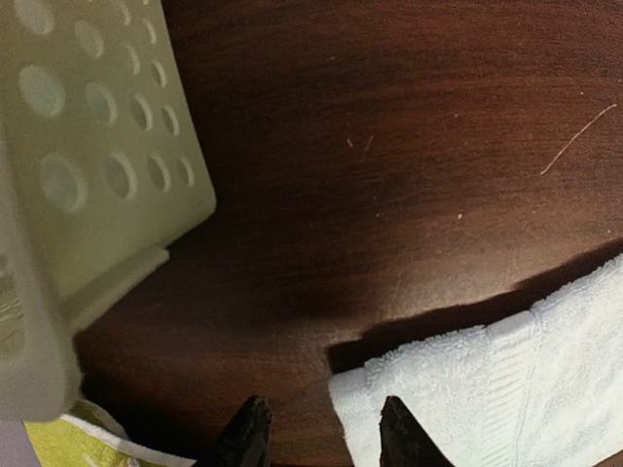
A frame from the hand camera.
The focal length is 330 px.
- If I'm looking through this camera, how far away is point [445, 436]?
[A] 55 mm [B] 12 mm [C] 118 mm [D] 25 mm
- [C] 118 mm
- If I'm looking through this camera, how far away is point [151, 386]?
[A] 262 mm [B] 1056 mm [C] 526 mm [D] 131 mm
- [D] 131 mm
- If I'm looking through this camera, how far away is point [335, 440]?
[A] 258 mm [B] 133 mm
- [B] 133 mm
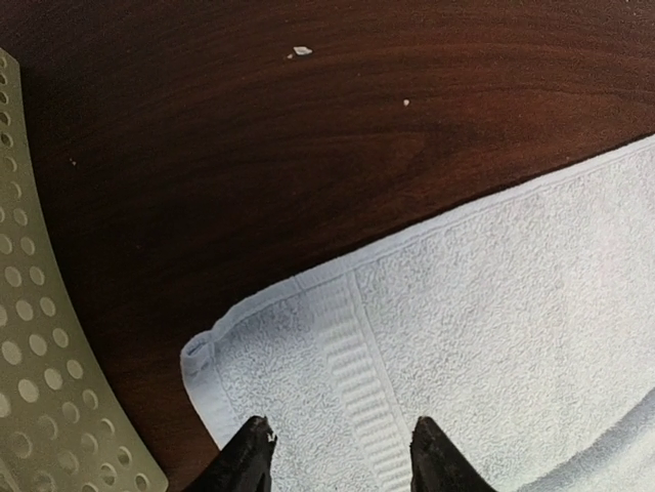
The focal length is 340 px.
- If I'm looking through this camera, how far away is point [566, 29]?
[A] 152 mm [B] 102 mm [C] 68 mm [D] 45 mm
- [A] 152 mm
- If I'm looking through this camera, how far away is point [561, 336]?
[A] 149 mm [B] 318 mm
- [A] 149 mm
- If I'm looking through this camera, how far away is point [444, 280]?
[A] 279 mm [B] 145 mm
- [B] 145 mm
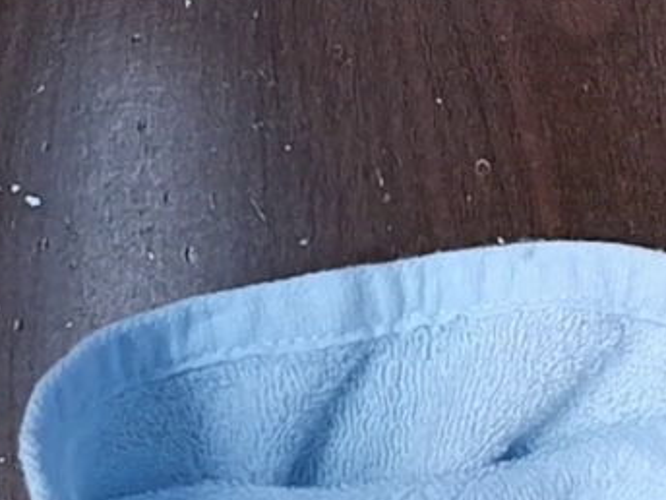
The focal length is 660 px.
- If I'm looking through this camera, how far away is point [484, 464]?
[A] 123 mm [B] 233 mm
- [A] 123 mm
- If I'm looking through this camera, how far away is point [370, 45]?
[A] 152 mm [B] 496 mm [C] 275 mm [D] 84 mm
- [A] 152 mm
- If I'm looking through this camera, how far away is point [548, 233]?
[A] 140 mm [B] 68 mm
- [A] 140 mm
